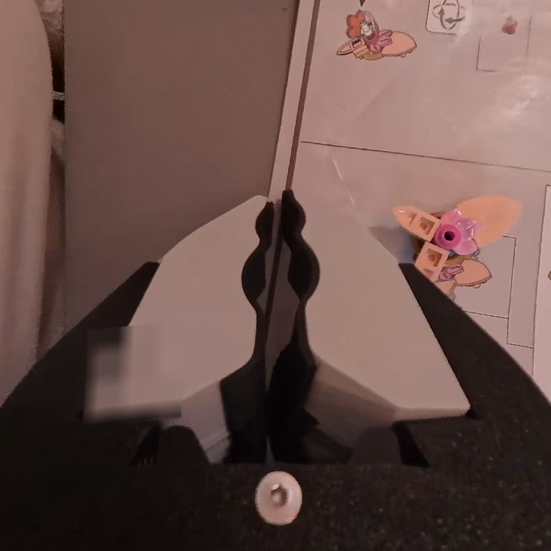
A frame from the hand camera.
Query: Please tell me the depth of the spot at (153, 59) as seen from the camera. Measure in mm.
Result: Approximately 151 mm.
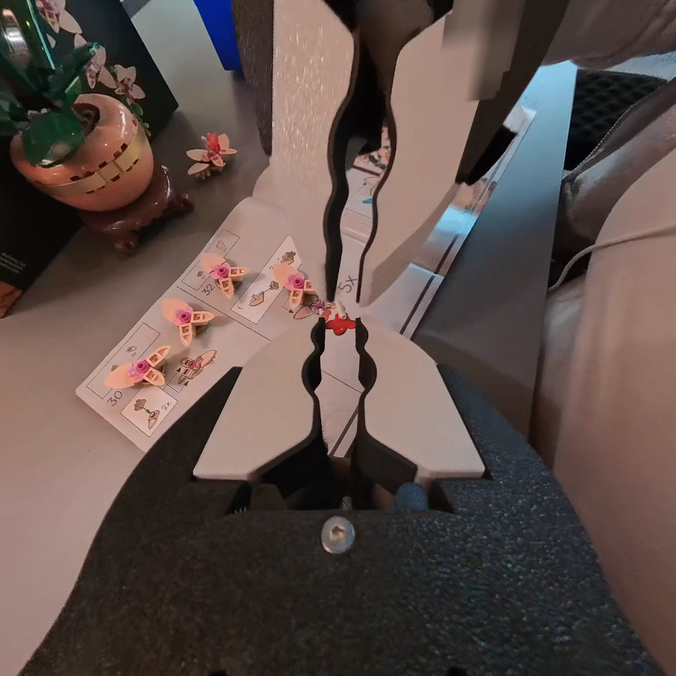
Query: Please tell me the depth of the spot at (285, 62) as seen from the camera. Measure in mm.
Result: Approximately 87 mm.
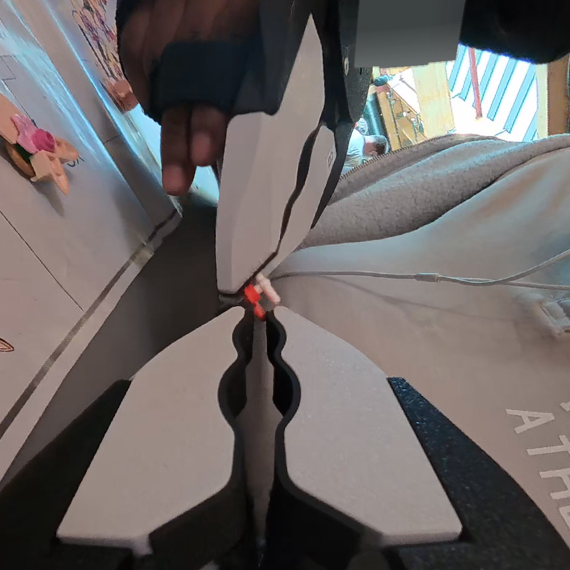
Query: Please tell me the depth of the spot at (565, 204) as seen from the camera. Measure in mm.
Result: Approximately 276 mm.
